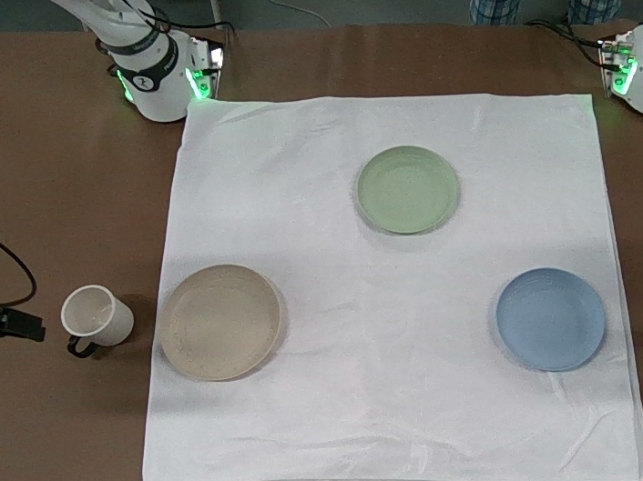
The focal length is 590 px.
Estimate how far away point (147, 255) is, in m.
1.185
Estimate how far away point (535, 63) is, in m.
1.331
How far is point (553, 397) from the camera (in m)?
1.062
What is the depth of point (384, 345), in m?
1.103
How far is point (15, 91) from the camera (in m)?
1.338
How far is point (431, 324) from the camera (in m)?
1.118
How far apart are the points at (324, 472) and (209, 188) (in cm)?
62.8
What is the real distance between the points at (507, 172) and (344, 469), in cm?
67.9
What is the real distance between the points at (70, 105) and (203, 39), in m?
0.331
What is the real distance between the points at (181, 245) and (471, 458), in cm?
70.3
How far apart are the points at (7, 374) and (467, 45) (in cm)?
116.7
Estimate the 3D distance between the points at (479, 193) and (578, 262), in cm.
24.4
